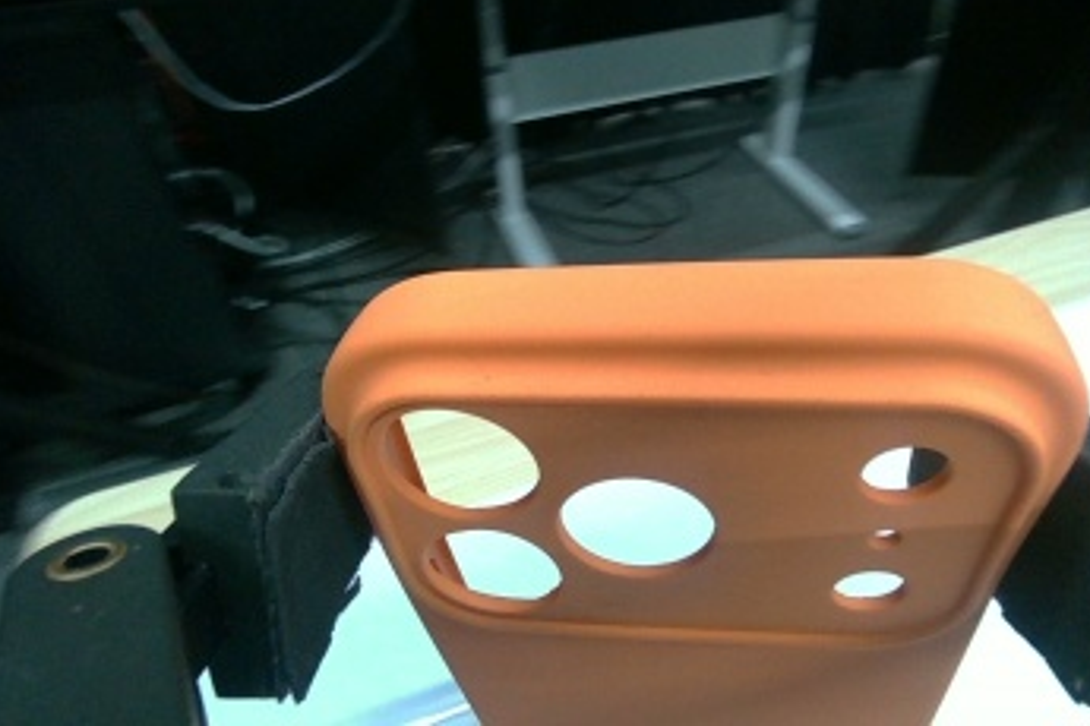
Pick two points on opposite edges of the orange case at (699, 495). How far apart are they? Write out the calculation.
Physical size ≈ 7.0 cm
Opposite edges: (363, 502), (1052, 488)
Apparent size = √((1052 - 363)² + (502 - 488)²) = 689 px
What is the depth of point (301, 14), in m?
1.15
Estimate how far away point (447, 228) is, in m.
1.47
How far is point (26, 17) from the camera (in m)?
0.80
